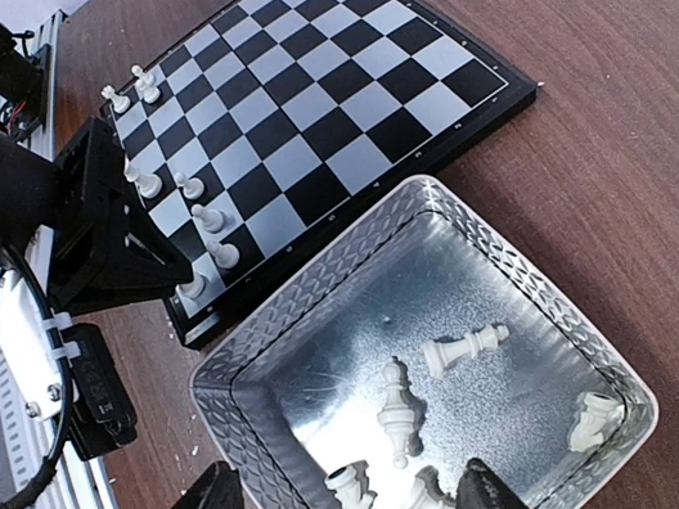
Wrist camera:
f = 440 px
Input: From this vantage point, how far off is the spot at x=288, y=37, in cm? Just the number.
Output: 32
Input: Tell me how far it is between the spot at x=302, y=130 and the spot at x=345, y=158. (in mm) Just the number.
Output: 41
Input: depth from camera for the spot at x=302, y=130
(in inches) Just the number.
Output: 11
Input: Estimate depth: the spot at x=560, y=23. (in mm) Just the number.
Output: 275
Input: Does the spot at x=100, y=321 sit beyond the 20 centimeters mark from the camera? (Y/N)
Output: Y
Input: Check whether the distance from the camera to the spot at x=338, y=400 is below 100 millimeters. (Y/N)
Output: N
